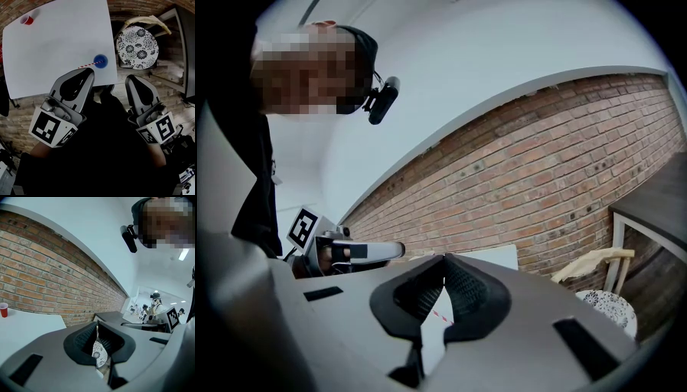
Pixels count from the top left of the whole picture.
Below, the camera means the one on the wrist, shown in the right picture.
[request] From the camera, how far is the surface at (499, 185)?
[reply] Somewhere near 57.0 centimeters.
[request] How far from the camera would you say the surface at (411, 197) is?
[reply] That's 86.1 centimeters.
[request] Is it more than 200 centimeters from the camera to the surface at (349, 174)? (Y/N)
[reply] N
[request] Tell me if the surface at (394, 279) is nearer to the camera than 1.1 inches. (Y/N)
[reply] N
